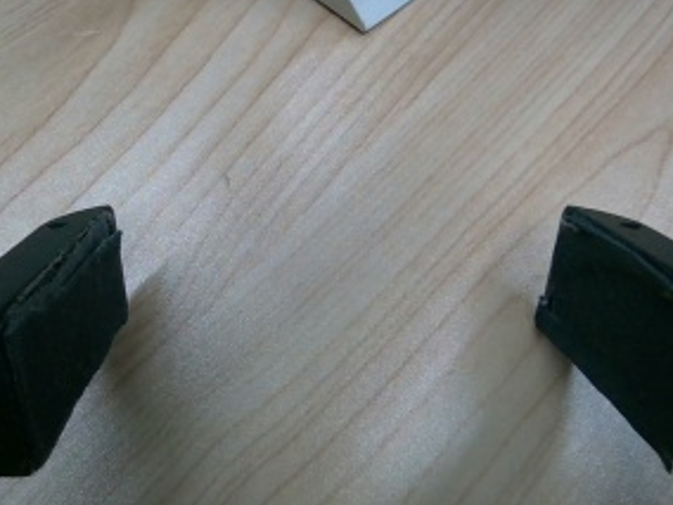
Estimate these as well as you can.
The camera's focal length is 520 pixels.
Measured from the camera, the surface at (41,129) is 4.5 in away.
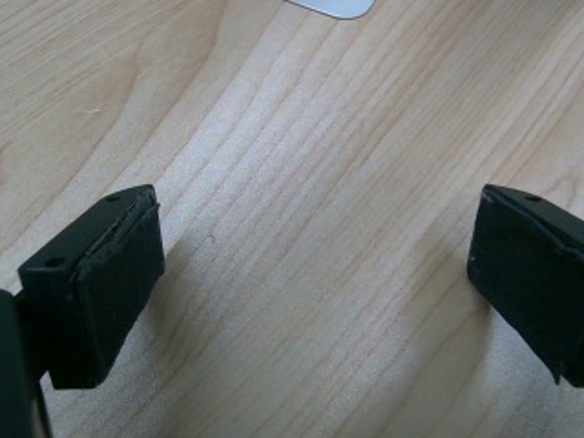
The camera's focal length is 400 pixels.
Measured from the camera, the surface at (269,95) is 4.9 in away.
